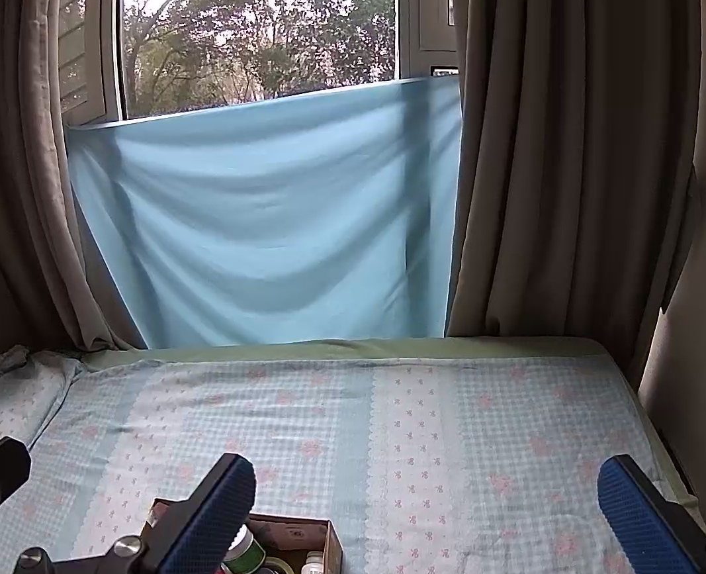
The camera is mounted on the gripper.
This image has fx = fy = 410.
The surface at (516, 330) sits 97.1 cm from the camera.
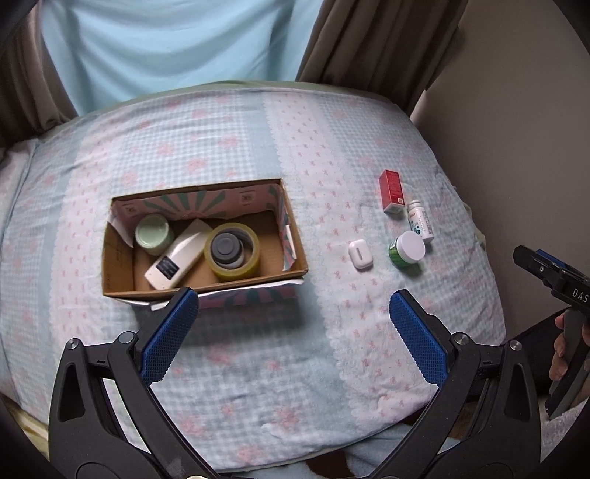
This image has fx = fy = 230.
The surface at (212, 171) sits 50.0 cm from the camera.
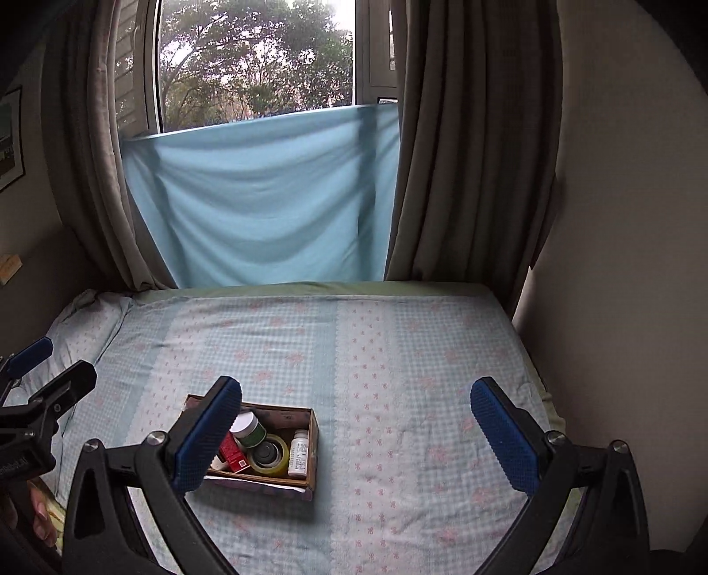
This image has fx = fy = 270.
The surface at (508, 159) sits 70.0 cm from the camera.
